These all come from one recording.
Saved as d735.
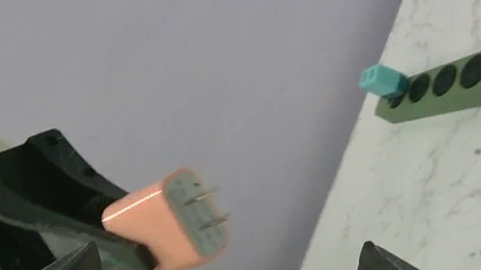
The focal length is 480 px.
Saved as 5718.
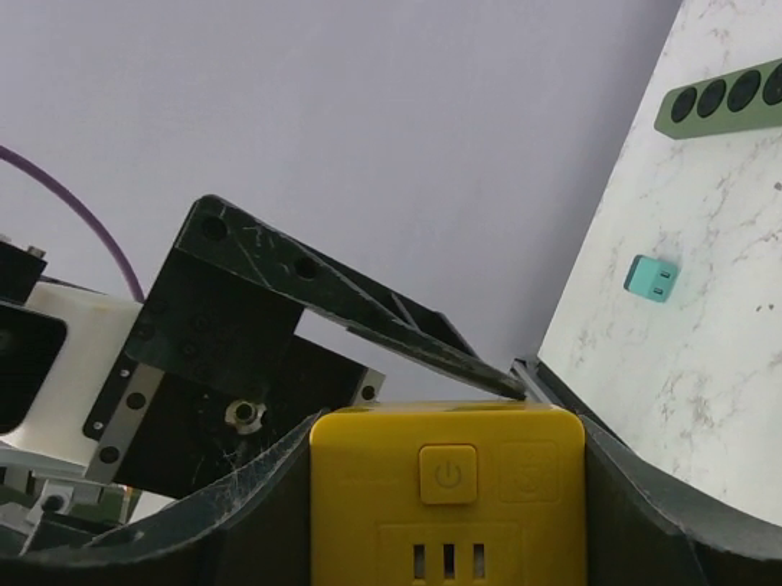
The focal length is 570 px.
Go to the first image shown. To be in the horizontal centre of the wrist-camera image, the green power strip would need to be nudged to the left.
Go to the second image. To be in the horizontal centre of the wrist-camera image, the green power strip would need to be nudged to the left.
